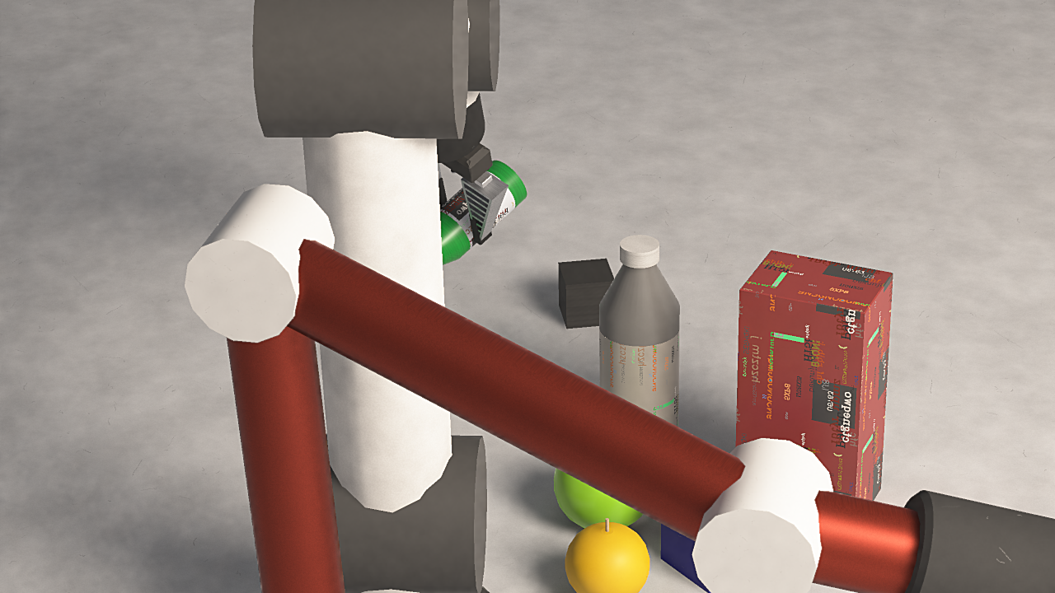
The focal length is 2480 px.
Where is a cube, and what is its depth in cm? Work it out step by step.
Position in the image: (583, 291)
Opposite edges: (585, 261), (587, 326)
Apparent span = sqrt((587 - 585)^2 + (326 - 261)^2) = 65 px
Physical span ≈ 5.7 cm
Depth = focal length * physical span / apparent span = 2480 * 5.7 / 65 = 217.5 cm
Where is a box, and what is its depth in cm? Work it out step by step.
Position in the image: (817, 363)
Opposite edges: (738, 370), (886, 379)
Apparent span = sqrt((886 - 738)^2 + (379 - 370)^2) = 148 px
Physical span ≈ 11.1 cm
Depth = focal length * physical span / apparent span = 2480 * 11.1 / 148 = 186.0 cm
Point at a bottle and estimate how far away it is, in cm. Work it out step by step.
Position in the image: (641, 332)
Opposite edges: (599, 330), (679, 330)
Apparent span = 679 - 599 = 80 px
Physical span ≈ 6.1 cm
Depth = focal length * physical span / apparent span = 2480 * 6.1 / 80 = 189.1 cm
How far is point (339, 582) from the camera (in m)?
1.342
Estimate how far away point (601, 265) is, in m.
2.140
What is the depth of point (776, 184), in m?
2.370
